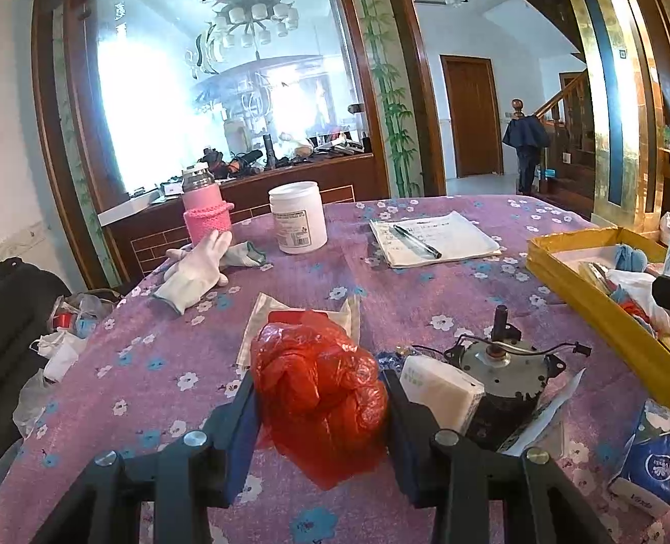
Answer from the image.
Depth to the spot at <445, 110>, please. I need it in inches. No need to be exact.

~164 inches

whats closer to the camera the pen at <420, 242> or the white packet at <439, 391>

the white packet

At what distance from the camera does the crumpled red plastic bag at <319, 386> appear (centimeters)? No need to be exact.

~10 centimeters

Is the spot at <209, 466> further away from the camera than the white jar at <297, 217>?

no

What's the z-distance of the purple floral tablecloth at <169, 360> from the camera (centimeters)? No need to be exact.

~30 centimeters

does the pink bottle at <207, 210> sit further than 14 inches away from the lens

yes

